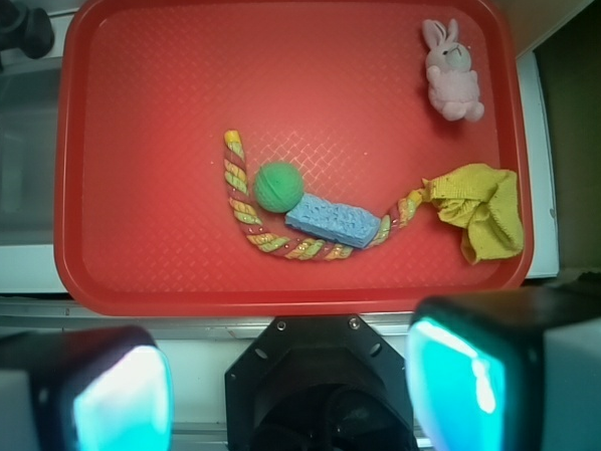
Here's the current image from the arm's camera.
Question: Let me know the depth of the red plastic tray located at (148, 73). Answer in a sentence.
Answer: The distance from the camera to the red plastic tray located at (148, 73) is 28.9 cm.

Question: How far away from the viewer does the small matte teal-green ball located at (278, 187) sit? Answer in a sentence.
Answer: In camera coordinates, the small matte teal-green ball located at (278, 187) has a depth of 26.1 cm.

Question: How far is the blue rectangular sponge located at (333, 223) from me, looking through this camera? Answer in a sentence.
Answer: From the lens, the blue rectangular sponge located at (333, 223) is about 26.4 cm away.

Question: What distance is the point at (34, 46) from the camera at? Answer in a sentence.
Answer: The z-distance from the camera to the point at (34, 46) is 27.7 cm.

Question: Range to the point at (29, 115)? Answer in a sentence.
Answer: From the viewpoint of this photo, the point at (29, 115) is 28.2 cm away.

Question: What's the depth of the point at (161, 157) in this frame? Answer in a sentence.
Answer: The point at (161, 157) is at a depth of 28.5 cm.

